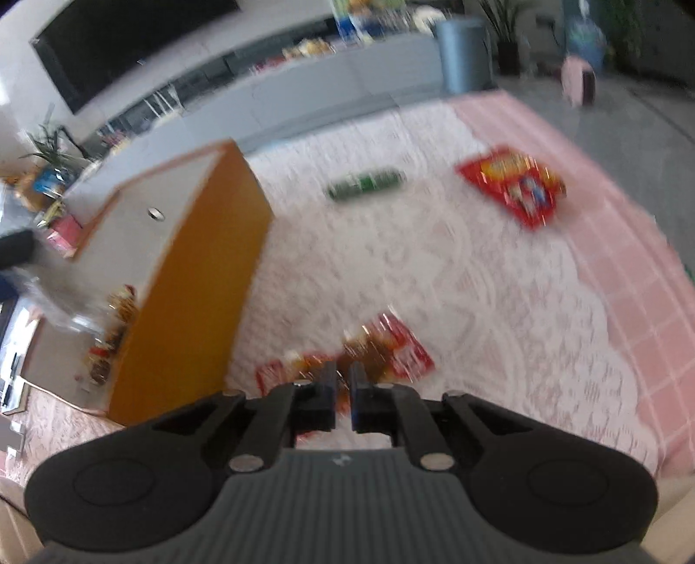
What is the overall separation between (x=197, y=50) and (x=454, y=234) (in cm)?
184.3

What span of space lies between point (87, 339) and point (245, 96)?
4.902ft

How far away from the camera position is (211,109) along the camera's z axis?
1.386 metres

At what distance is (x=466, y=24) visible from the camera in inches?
38.80

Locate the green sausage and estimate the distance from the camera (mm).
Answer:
(364, 184), 354 mm

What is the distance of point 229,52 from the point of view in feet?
4.474

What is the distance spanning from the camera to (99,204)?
5.373 feet

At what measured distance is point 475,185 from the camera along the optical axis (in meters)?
0.318

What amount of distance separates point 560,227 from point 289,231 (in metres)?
0.298

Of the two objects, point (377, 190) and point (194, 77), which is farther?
point (194, 77)

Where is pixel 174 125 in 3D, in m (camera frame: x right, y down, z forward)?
(-0.897, -0.890, 1.405)

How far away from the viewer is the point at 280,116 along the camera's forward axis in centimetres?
150.0

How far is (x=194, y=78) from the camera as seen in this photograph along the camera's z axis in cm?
141.6

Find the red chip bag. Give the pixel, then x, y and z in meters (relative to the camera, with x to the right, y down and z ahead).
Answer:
[517,186], at (0.175, -0.106, 0.282)

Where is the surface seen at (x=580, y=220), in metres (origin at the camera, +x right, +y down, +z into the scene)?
(0.247, -0.075, 0.267)

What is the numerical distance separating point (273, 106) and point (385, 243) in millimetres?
1493

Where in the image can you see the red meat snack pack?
(390, 351)

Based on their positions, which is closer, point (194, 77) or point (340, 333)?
point (340, 333)

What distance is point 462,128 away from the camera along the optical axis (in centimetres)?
41.0
